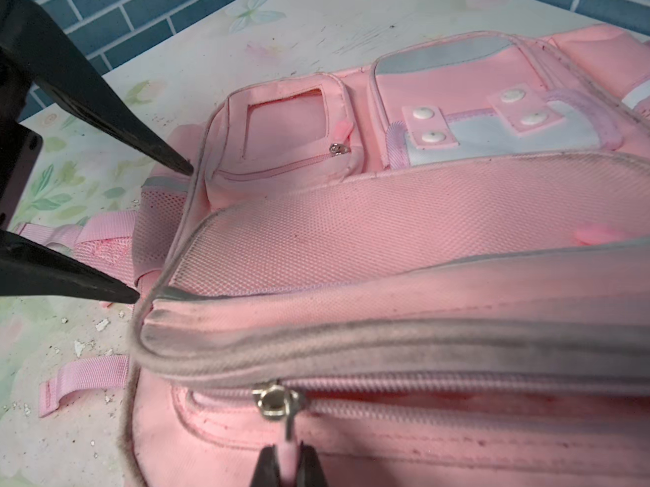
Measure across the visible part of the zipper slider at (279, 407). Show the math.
Real size ≈ 1.2 cm
Edges: (267, 420), (297, 391)
Size in pixels = √((297 - 267)² + (420 - 391)²) = 42 px
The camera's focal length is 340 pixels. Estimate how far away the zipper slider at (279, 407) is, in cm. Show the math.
Distance = focal length · real size / size in pixels = 340 · 1.2 / 42 = 9.7 cm
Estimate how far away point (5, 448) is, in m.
0.255
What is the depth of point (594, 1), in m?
0.369
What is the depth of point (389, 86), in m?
0.256
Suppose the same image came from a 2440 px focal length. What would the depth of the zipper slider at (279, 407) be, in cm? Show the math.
Distance = focal length · real size / size in pixels = 2440 · 1.2 / 42 = 69.7 cm
